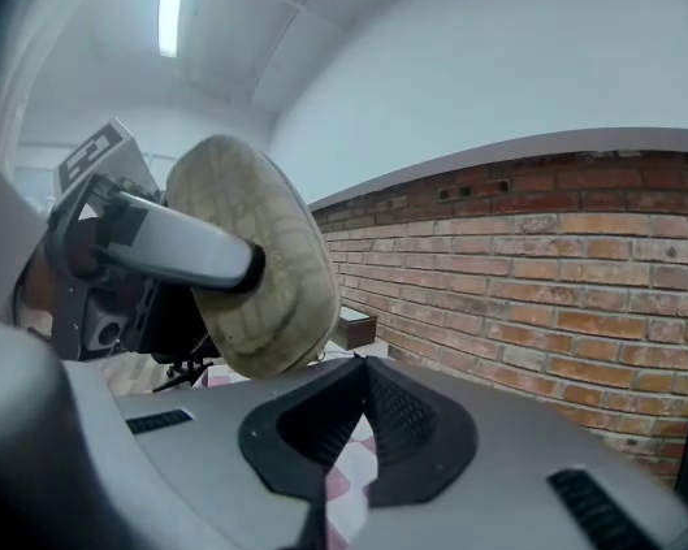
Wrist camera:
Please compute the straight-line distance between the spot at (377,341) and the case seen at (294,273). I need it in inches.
approximately 24.4 inches
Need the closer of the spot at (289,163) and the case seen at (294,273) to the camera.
the case seen at (294,273)
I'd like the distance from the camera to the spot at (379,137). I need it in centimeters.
approximately 62.7 centimeters
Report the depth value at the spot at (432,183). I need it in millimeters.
approximately 603 millimeters
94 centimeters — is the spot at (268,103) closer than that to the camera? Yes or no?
no
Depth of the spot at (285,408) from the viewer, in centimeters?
approximately 4.9 centimeters
